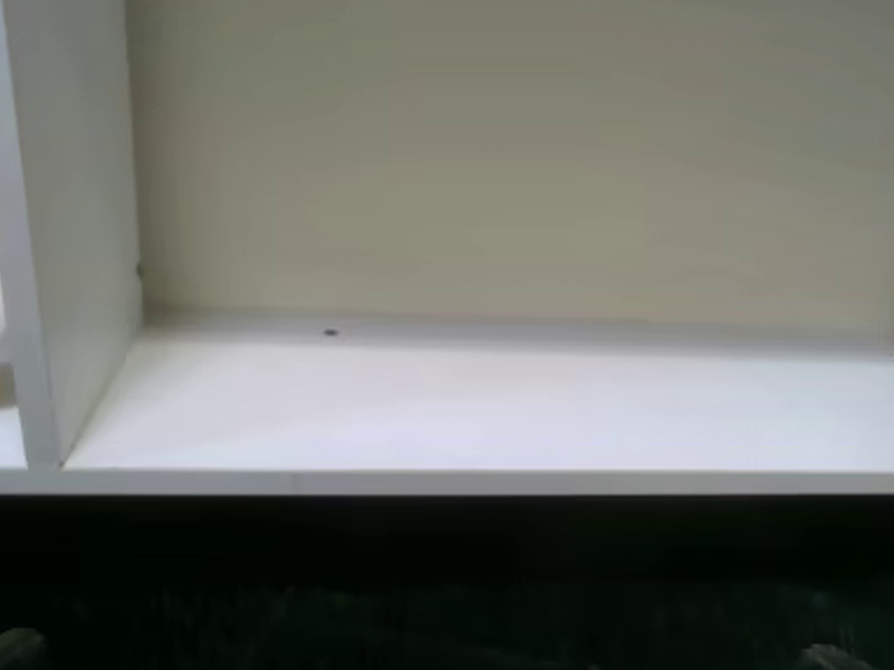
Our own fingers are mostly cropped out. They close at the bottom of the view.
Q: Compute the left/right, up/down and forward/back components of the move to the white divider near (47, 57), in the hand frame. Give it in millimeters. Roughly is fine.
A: left 140mm, up 58mm and forward 228mm
